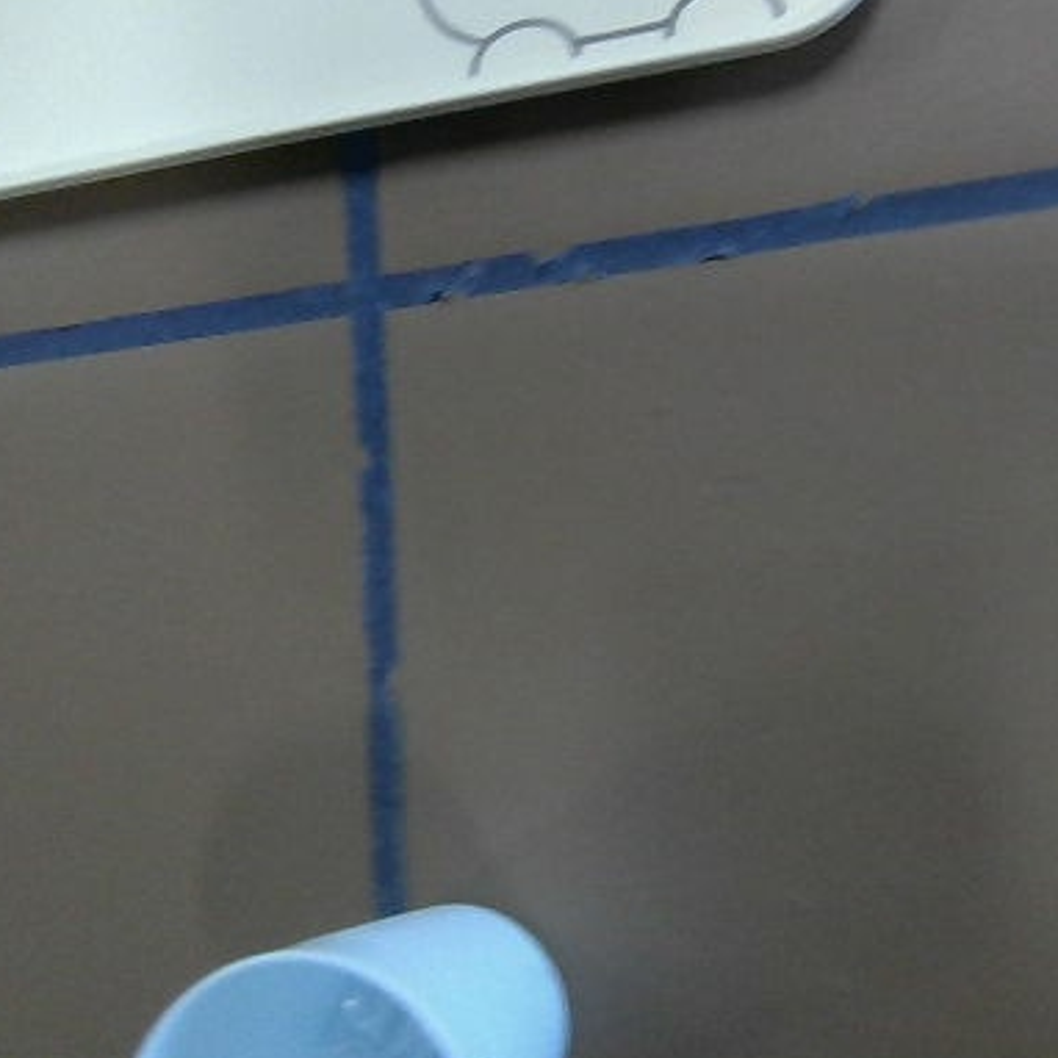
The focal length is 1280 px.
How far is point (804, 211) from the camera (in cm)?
32.6
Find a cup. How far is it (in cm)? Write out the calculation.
Position in the image: (289, 1028)
Opposite edges: (175, 1002), (566, 1002)
Span in pixels = 566 - 175 = 391 px
True span: about 9.1 cm
Distance from the camera = focal length * true span / span in pixels = 1280 * 9.1 / 391 = 29.8 cm
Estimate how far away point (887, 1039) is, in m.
0.300
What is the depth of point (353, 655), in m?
0.339
